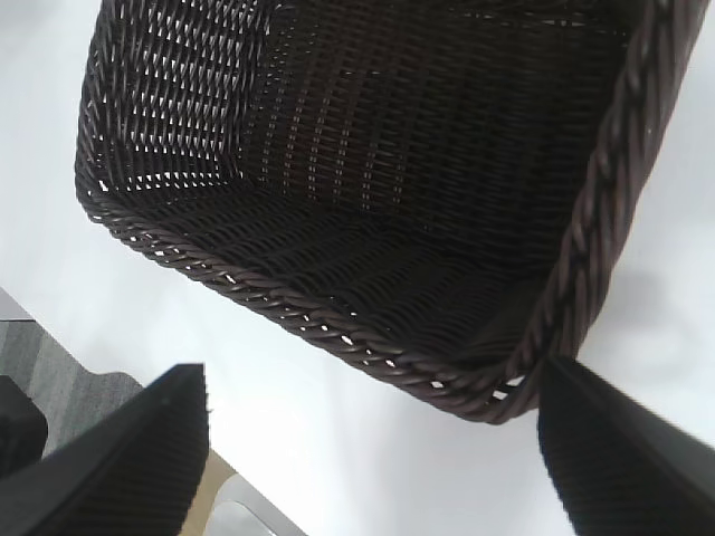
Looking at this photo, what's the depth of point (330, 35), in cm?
34.5 centimeters

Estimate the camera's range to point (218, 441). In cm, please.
37.4 centimeters

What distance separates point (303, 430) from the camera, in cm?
33.8 centimeters

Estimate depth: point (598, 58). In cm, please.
26.3 centimeters

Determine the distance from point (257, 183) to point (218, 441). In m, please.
0.169 meters

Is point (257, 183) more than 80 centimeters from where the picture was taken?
no

